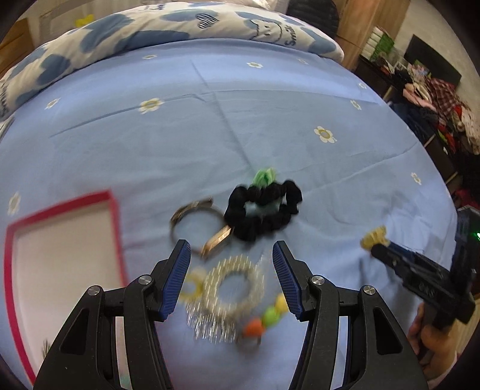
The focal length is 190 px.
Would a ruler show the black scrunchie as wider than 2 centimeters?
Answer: Yes.
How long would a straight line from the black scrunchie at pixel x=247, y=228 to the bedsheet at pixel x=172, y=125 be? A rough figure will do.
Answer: 19 centimeters.
